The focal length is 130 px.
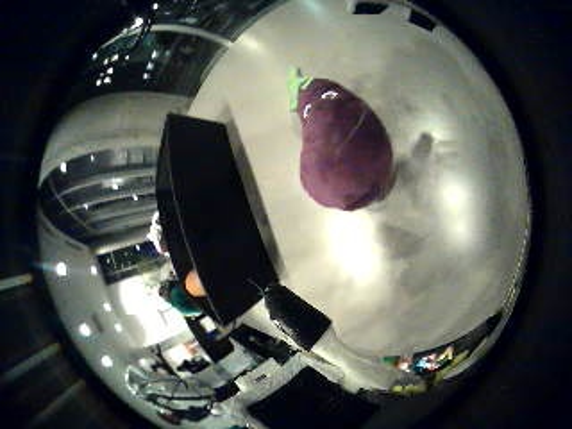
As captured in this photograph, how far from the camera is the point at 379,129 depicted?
0.077 metres

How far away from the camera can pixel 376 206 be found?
141 millimetres

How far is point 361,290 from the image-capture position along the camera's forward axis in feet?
0.532

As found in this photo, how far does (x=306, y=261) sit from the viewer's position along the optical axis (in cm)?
21.2

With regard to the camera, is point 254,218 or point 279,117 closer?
point 279,117

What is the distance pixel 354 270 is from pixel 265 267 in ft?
0.512

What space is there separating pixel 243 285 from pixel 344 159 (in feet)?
0.718

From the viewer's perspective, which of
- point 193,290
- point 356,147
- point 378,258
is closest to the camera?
point 356,147

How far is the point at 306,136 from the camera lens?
11.1 cm

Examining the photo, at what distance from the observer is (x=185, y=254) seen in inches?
16.29

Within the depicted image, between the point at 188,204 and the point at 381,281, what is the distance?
0.289 metres

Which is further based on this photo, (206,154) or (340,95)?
(206,154)

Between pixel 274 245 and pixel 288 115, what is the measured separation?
22.7 cm

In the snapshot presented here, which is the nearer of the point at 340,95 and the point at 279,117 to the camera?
the point at 340,95

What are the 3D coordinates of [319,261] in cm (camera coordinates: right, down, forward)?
(5.4, 7.7, 19.8)

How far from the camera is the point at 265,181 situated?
23.4 centimetres

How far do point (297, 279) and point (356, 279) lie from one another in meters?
0.105

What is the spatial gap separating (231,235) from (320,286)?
17.2cm

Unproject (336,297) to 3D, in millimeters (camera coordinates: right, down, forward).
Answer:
(86, 139, 188)

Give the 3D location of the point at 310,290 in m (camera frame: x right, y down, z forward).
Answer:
(0.046, 0.140, 0.217)

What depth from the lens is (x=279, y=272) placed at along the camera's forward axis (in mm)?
252

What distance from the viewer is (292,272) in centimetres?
23.5

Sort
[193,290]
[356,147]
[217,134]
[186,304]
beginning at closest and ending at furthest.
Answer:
[356,147] → [217,134] → [193,290] → [186,304]
